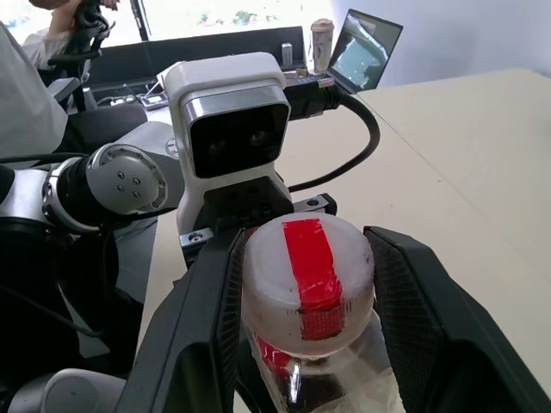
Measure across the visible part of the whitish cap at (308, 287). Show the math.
Physical span: about 3.9 cm
Edge pixels: (308, 213), (308, 355)
Span in pixels = 355 - 213 = 142 px
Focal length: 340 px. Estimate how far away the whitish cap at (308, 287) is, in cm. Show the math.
Distance from the camera = focal length * physical span / span in pixels = 340 * 3.9 / 142 = 9.3 cm
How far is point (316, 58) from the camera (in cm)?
116.4
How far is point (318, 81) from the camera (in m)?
0.146
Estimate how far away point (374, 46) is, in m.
0.960
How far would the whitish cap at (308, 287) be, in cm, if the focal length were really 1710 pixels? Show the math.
Distance from the camera = focal length * physical span / span in pixels = 1710 * 3.9 / 142 = 47.0 cm
